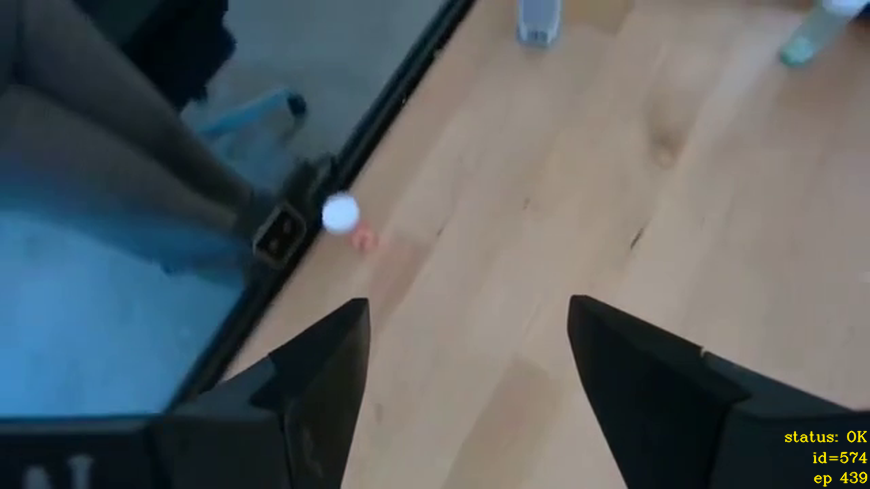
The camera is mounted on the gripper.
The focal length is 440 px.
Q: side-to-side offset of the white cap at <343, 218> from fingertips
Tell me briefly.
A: It comes to 3.0 inches left.
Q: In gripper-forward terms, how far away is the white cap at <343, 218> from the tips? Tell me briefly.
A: Looks like 8.1 inches.
